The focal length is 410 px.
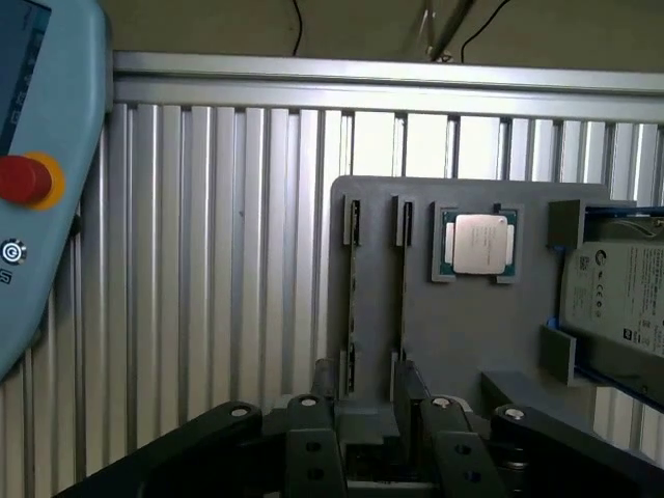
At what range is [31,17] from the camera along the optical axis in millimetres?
257

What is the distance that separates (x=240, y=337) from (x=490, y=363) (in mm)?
192

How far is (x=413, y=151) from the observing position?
0.306 metres

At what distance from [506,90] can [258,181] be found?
7.91 inches

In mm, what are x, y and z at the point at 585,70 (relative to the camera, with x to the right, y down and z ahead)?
(192, -138, 304)

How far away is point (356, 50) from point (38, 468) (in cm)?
112.3

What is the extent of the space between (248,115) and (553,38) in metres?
1.188

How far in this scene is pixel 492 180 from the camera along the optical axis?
302 millimetres

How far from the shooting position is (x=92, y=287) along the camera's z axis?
31.0cm

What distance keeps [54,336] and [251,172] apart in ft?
0.652

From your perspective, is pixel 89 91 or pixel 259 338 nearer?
pixel 89 91

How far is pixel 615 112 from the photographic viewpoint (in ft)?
1.007

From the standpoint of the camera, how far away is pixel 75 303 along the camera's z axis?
0.311 meters

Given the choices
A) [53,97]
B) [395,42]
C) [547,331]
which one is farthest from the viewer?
[395,42]

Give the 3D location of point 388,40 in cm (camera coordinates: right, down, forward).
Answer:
(15.8, -58.6, 111.6)

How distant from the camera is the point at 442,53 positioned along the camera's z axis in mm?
726

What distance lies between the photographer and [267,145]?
30.8cm

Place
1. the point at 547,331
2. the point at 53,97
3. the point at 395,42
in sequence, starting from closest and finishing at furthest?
the point at 53,97, the point at 547,331, the point at 395,42

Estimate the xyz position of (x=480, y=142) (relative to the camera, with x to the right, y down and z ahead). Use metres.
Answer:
(0.113, -0.084, 0.307)

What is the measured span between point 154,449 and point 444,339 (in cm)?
25.5

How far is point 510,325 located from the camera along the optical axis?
307 mm

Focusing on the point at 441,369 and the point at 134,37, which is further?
the point at 134,37

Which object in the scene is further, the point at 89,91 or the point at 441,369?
the point at 441,369
